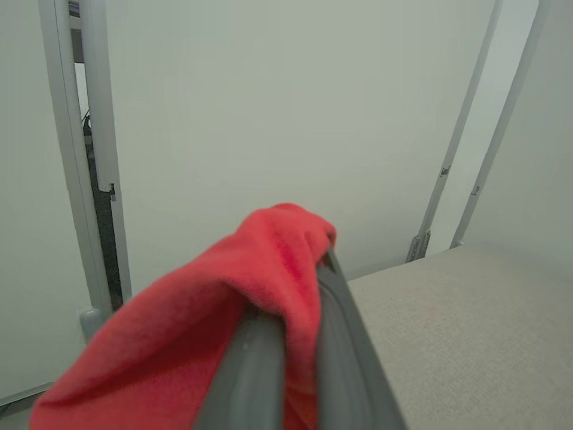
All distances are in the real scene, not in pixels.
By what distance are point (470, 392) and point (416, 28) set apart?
790mm

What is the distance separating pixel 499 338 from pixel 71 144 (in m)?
0.76

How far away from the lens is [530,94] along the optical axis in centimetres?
80.2

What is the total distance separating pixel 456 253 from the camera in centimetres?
75.0

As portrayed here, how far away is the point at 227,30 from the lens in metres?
0.50

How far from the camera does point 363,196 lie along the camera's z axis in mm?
892

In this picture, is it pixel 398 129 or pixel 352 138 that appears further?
pixel 398 129

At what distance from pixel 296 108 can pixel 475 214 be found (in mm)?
805

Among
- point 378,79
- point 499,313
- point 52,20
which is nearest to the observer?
point 52,20

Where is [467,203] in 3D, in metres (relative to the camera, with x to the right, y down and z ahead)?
(0.670, -0.044, 1.039)

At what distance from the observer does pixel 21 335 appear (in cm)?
54.1

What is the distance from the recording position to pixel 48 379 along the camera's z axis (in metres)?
0.61

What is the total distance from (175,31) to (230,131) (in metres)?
0.18

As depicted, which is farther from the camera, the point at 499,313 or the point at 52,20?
the point at 499,313

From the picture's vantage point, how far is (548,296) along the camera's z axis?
597 mm

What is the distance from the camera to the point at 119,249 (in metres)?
0.57

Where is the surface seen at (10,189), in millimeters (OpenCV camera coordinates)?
(-417, -38, 444)

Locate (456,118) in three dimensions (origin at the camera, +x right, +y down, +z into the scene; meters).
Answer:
(0.591, -0.337, 0.972)

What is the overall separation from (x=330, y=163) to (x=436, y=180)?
22.17 inches

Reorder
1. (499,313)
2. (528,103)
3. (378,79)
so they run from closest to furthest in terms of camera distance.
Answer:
(499,313), (378,79), (528,103)

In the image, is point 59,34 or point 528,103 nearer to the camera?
point 59,34

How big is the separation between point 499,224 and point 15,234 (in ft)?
4.13

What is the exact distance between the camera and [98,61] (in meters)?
0.44
